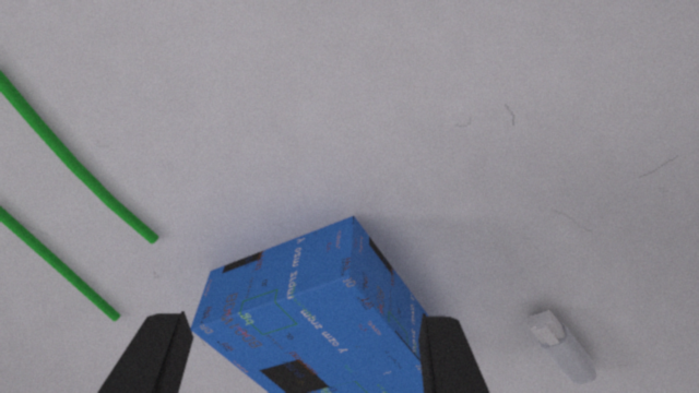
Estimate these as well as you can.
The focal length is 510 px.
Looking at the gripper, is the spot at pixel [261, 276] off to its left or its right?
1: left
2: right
1
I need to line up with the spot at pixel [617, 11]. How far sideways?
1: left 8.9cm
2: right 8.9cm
2
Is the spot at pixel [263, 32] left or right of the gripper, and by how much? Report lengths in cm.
Left 2.0cm
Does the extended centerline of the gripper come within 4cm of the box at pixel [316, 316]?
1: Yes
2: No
2
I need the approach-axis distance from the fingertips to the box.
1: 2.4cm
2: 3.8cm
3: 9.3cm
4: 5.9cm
4
